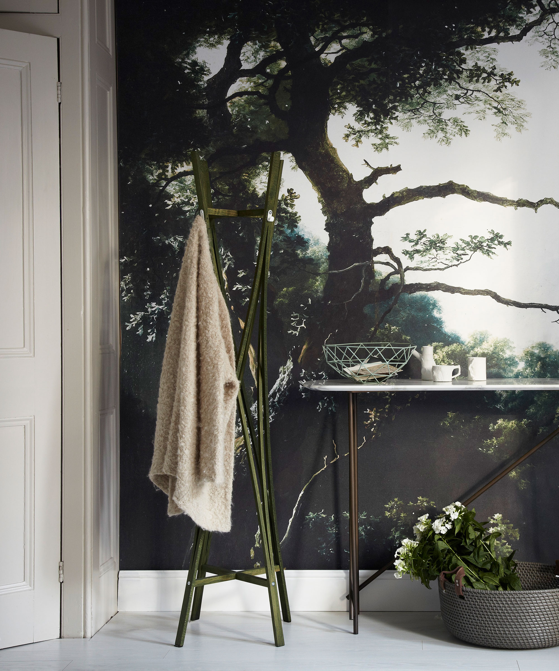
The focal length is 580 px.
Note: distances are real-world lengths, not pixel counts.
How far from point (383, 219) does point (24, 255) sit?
4.52ft

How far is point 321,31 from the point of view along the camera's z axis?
235 cm

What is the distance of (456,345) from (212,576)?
131cm

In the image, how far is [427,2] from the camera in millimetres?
2332

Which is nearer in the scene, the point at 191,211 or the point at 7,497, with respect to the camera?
the point at 7,497

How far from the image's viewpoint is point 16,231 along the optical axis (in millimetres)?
2023

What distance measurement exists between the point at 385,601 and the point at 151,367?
1.33 m

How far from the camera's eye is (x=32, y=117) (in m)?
2.04

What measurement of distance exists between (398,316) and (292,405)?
1.86 feet

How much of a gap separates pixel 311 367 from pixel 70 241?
1.04 metres

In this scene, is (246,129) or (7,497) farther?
(246,129)

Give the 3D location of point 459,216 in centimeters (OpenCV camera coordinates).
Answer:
(73, -48, 234)

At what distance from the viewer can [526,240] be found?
91.3 inches

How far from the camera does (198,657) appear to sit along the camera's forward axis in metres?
1.91

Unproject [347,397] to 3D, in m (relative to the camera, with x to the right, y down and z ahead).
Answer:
(0.27, 0.25, 2.32)

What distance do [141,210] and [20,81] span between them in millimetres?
618

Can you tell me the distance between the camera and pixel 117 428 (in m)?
2.35

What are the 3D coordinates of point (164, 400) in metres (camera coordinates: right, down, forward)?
(-0.38, 0.21, 1.89)

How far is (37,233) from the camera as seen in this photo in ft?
6.73

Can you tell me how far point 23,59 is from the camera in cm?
203
